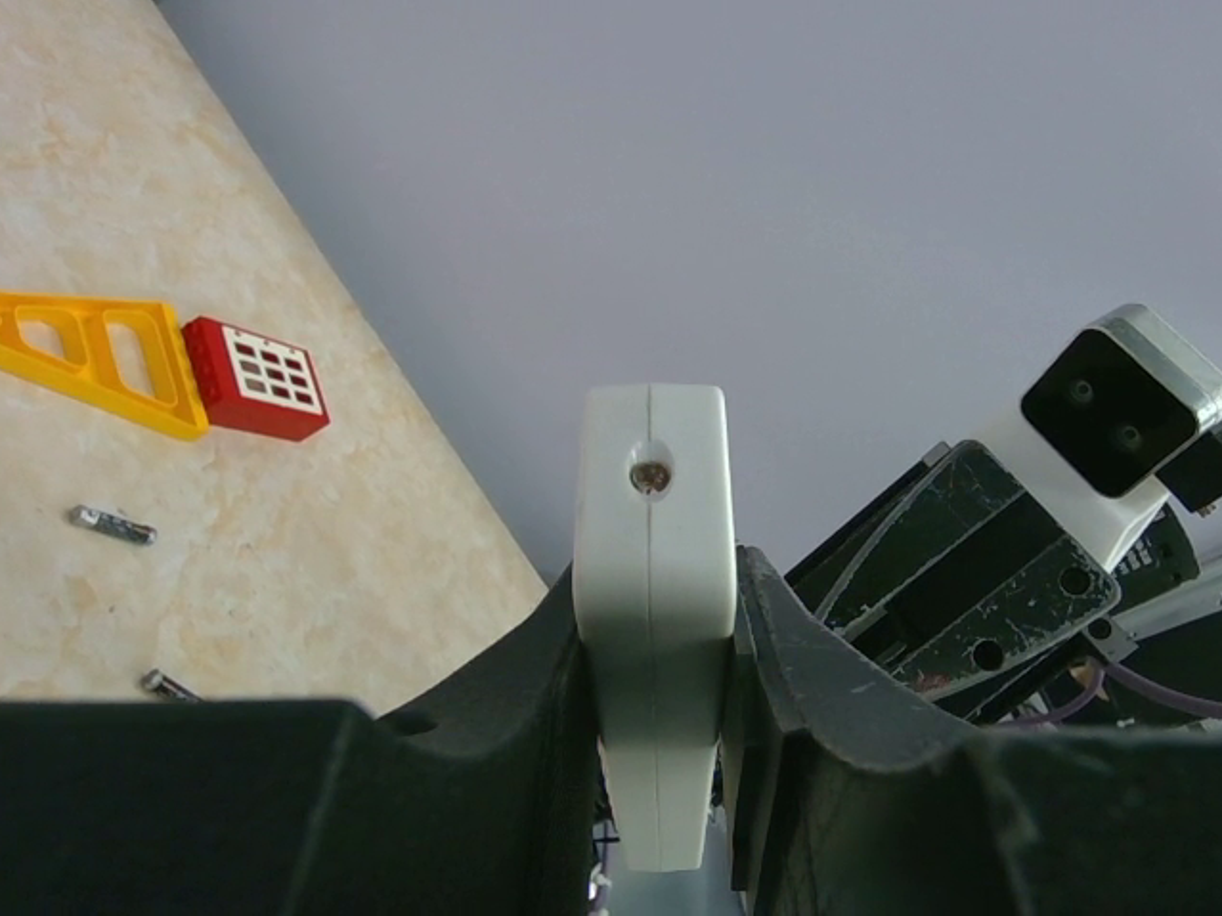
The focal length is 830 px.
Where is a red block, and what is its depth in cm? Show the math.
Location: (251, 370)
Edge pixels: (194, 368), (319, 392)
Apparent size = √((319 − 194)² + (392 − 368)²) = 127 px
Real size ≈ 9.0 cm
Distance from the camera = focal length × real size / apparent size = 830 × 9.0 / 127 = 58.8 cm
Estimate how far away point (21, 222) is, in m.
0.486
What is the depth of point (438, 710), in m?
0.079
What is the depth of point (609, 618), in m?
0.101
